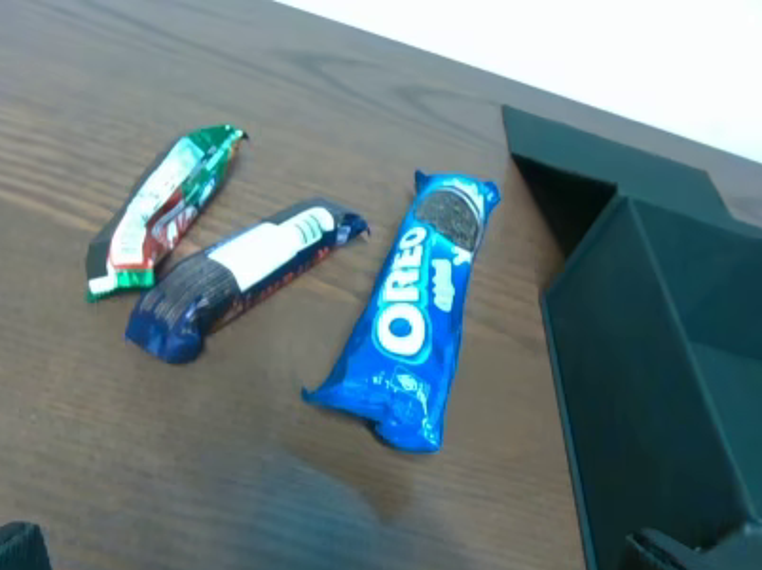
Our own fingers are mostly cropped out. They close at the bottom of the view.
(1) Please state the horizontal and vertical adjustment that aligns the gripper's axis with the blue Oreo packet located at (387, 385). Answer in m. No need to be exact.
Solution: right 0.02 m, down 0.05 m
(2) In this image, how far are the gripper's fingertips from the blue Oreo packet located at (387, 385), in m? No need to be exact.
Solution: 0.16 m
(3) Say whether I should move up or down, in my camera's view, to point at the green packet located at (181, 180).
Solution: up
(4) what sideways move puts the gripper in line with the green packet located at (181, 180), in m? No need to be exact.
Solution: left 0.07 m
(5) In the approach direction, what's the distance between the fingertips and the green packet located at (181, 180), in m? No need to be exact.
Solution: 0.23 m
